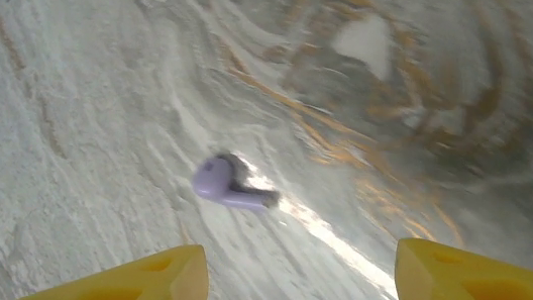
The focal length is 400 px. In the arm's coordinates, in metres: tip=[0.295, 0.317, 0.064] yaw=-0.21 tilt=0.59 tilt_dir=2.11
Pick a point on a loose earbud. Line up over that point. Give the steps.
Loose earbud: pixel (229, 184)
Where the gripper would land: (357, 208)
Offset right in the picture ≈ -0.051 m
Offset up in the picture ≈ 0.005 m
Picture right, in the arm's axes = (cos(yaw), sin(yaw)) = (cos(-0.21), sin(-0.21)) = (0.978, -0.208)
Picture up, in the arm's axes = (-sin(yaw), cos(yaw)) = (0.208, 0.978)
Move = offset right × picture right + offset up × picture up = -0.051 × (0.978, -0.208) + 0.005 × (0.208, 0.978) = (-0.049, 0.015) m
New position = tip + move = (0.295, 0.317) + (-0.049, 0.015) = (0.246, 0.332) m
Length of the move = √((-0.049)² + 0.015²) = 0.051 m
Lined up before the move (within 0.02 m)? 0.051 ≥ 0.02, so no
